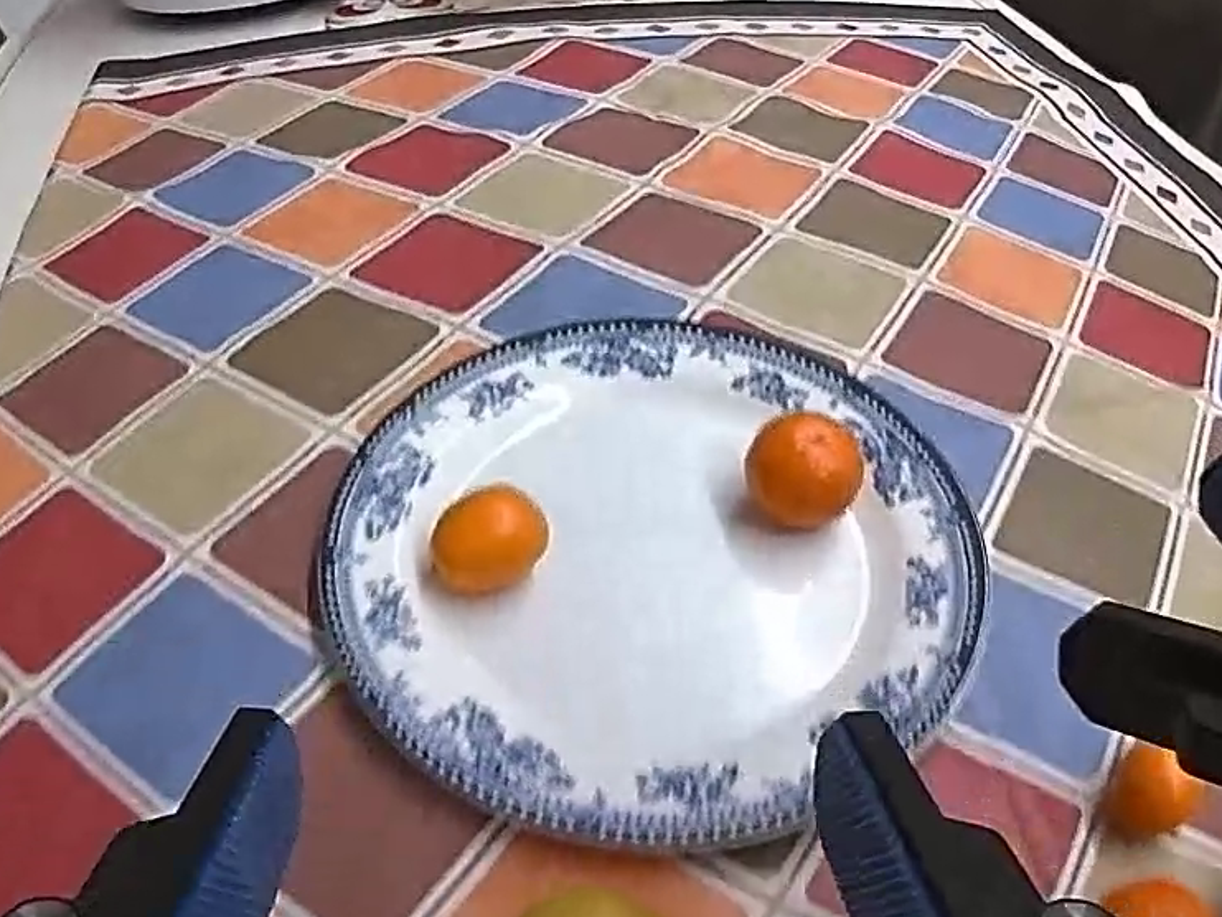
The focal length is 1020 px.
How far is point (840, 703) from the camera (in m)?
0.283
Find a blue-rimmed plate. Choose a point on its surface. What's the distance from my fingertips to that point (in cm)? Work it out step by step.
Where the fingertips would meet: pixel (557, 735), depth ≈ 13.1 cm
Blue-rimmed plate: pixel (647, 693), depth ≈ 29.2 cm
Forward = object depth - fingertip depth = 29.2 - 13.1 = 16.1 cm
Right of the fingertips ≈ 2.6 cm
Down from the fingertips ≈ 3.0 cm
Distance = √(forward² + right² + down²) = √(16.1² + 2.6² + 3.0²) = 16.6 cm
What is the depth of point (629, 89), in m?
0.590
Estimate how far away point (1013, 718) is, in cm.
28.6
